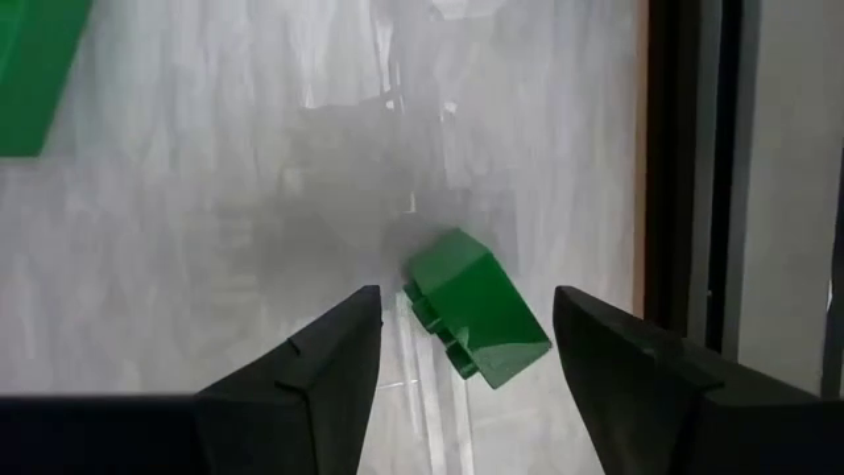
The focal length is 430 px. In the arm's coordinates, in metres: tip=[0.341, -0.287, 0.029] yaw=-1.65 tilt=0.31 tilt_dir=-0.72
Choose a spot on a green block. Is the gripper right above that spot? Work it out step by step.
Green block: at (474, 308)
Spot straight below the gripper: (464, 312)
Error right in the picture ≈ 0.003 m
Error up in the picture ≈ 0.000 m
Picture right, in the arm's axes = (cos(yaw), sin(yaw)) = (cos(-1.65), sin(-1.65)) = (-0.079, -0.997)
Picture up, in the arm's axes = (-sin(yaw), cos(yaw)) = (0.997, -0.079)
Move = error right × picture right + error up × picture up = 0.003 × (-0.079, -0.997) + 0.000 × (0.997, -0.079) = (0.000, -0.003) m
Goal = tip + move = (0.341, -0.287) + (0.000, -0.003) = (0.341, -0.290) m
Length of the move = √(0.000² + (-0.003)²) = 0.003 m
Lined up (within 0.02 m)? 0.003 < 0.02, so yes
